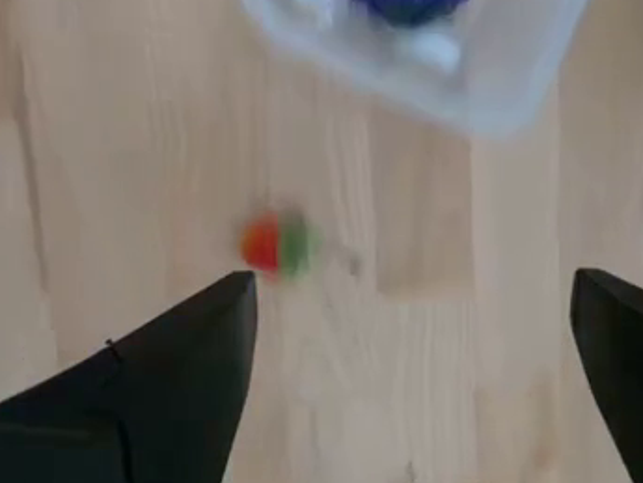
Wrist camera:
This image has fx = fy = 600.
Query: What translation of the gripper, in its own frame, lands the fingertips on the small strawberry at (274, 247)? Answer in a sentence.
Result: Shift 1.8 in to the left, 2.2 in down and 5.3 in forward.
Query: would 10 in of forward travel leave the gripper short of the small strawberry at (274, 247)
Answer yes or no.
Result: No.
